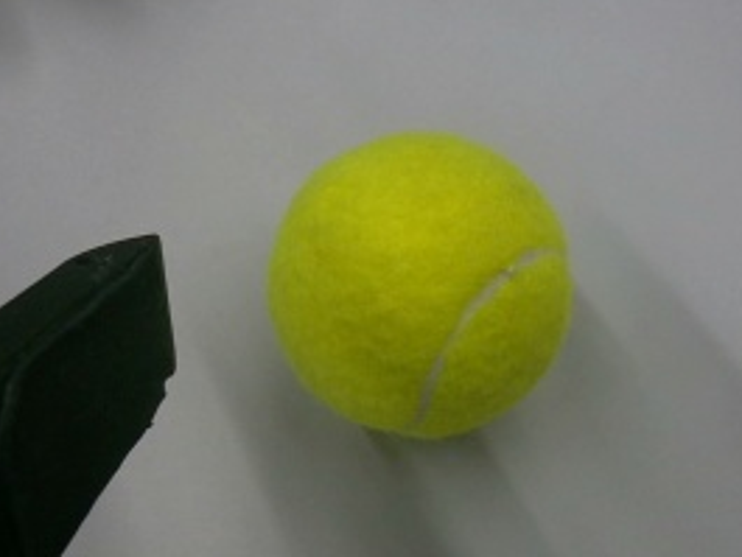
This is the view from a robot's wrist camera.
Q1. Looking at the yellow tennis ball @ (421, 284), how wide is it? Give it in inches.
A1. 2.4in

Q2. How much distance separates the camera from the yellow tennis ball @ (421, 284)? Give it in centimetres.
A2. 10.5cm

